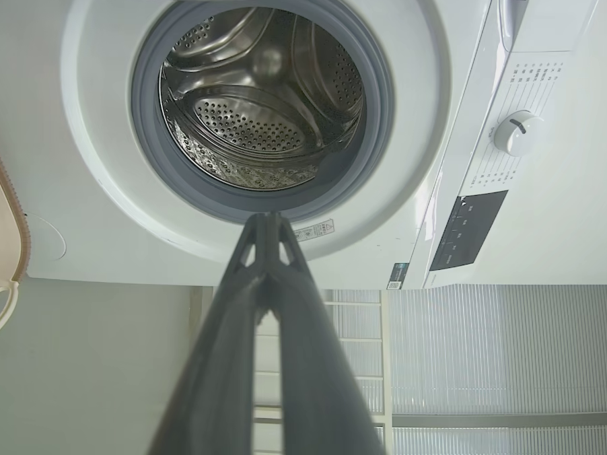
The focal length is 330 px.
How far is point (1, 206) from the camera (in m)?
0.448
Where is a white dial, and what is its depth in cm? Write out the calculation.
Pixel: (519, 130)
Endpoints: (508, 154), (528, 112)
Size in the image = √((528 − 508)² + (154 − 112)²) = 47 px
True size ≈ 5.6 cm
Distance from the camera = focal length × true size ÷ size in the image = 330 × 5.6 ÷ 47 = 39.3 cm
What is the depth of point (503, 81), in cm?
39.1
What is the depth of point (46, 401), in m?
0.713
